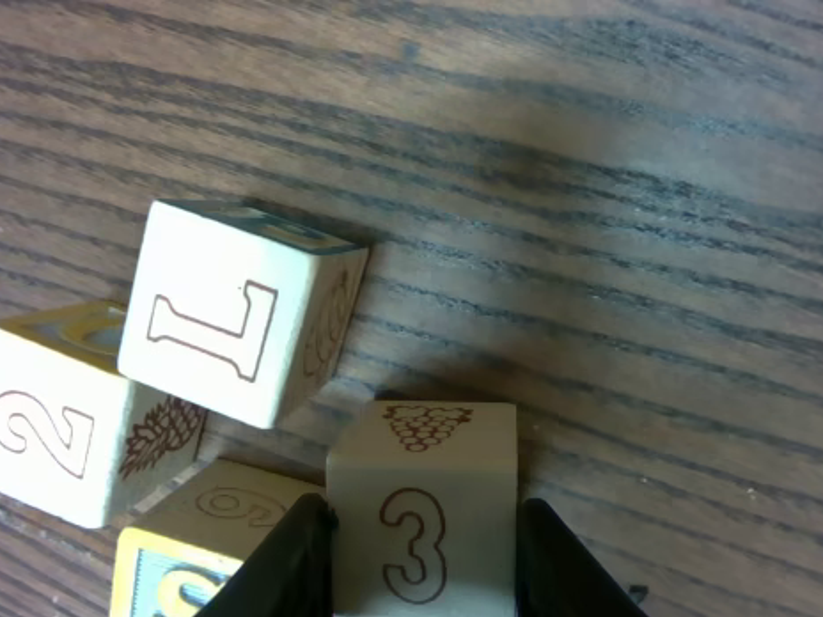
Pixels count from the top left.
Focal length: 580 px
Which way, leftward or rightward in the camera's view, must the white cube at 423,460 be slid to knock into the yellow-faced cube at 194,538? leftward
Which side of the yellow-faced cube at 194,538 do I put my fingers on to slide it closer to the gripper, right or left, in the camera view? left
